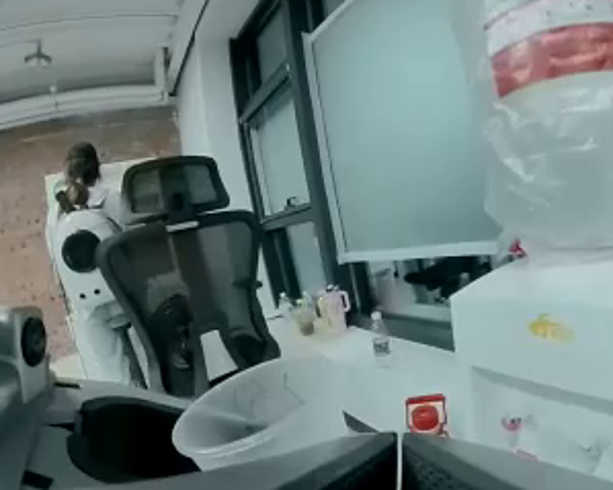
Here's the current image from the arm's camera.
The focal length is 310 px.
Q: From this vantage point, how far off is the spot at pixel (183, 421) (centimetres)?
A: That's 12.5 centimetres.
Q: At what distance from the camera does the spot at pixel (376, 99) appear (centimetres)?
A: The depth is 126.2 centimetres.
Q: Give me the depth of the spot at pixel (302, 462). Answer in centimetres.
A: Depth: 7.9 centimetres.
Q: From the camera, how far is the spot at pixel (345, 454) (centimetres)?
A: It's about 8.4 centimetres away.
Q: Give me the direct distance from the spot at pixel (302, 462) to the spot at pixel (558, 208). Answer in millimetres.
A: My estimate is 351 millimetres.
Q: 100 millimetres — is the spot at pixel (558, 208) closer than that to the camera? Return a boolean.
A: False
